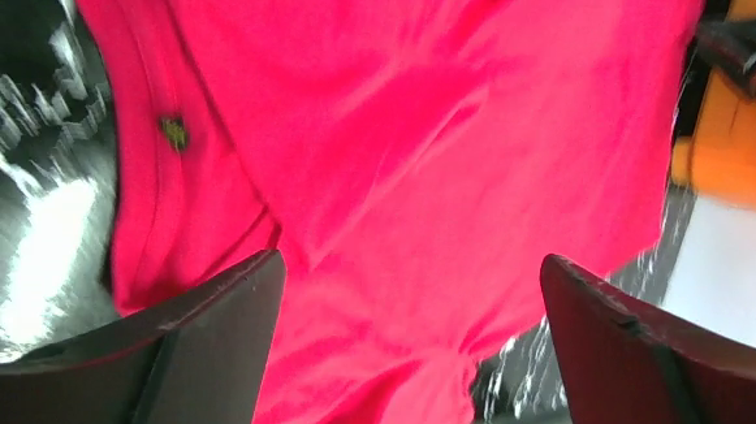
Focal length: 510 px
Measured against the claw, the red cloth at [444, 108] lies right.
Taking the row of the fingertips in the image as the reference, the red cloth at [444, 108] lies above it.
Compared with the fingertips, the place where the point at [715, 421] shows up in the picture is lower.
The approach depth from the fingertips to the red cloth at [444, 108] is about 15.6 cm.
